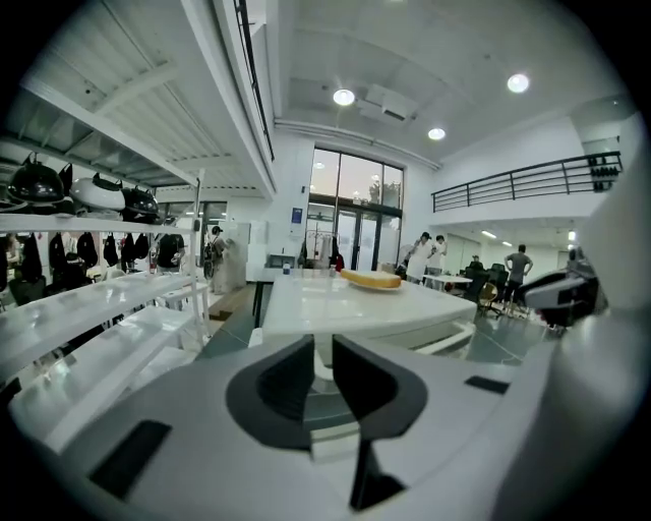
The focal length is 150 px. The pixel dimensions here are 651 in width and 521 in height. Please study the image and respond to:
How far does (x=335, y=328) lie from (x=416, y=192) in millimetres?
6509

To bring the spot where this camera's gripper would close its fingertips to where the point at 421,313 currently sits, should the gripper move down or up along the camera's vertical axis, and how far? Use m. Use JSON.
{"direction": "down", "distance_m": 0.031}

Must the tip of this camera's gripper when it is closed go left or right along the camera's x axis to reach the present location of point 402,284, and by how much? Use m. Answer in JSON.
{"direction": "right", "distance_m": 0.224}

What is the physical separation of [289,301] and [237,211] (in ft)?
15.254

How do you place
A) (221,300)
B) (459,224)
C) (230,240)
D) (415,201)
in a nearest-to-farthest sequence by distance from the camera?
(221,300) < (230,240) < (459,224) < (415,201)

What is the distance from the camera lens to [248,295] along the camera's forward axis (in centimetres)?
310.4

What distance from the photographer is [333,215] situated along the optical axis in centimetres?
474.6

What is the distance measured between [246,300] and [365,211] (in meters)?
4.426

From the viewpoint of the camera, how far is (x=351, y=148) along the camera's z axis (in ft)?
14.142

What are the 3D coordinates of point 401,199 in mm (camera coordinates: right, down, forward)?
(2902, -2304, 5208)

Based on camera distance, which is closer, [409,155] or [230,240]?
[230,240]

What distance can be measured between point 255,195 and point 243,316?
3.372m

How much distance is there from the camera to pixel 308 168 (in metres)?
4.252

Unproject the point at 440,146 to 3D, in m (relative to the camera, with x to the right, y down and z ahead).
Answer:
(4.278, -4.225, 4.017)

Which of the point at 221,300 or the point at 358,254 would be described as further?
the point at 358,254

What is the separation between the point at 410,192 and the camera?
4944 mm

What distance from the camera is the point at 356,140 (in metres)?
4.180

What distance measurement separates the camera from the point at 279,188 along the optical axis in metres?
4.123

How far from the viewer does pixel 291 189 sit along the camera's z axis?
13.823 feet

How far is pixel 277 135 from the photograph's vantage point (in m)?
3.873

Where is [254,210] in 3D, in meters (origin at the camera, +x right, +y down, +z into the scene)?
(-1.976, -1.447, 4.026)

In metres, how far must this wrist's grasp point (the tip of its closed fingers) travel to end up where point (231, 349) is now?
1.766

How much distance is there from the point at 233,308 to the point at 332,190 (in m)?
4.242

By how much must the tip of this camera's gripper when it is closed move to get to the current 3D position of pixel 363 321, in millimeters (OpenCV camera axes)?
(43, 24, 77)

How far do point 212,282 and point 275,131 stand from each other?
4.798 m

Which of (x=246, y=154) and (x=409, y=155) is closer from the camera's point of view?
(x=246, y=154)

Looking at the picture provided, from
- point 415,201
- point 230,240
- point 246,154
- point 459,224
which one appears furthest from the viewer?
point 415,201
